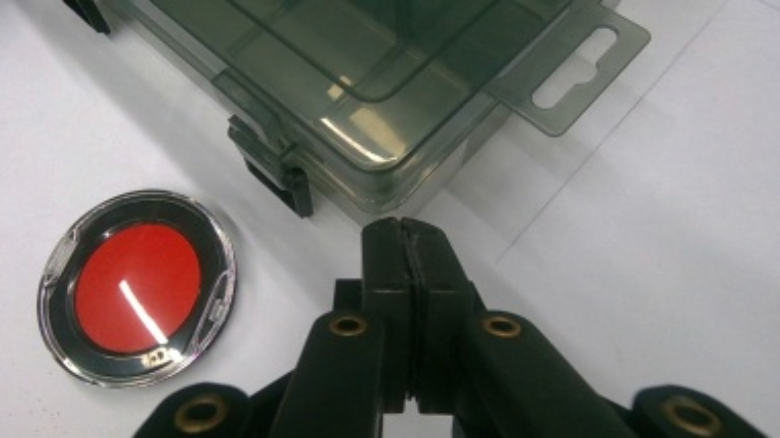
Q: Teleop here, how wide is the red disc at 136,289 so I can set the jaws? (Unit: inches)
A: 1.6
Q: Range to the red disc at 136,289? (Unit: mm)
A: 134
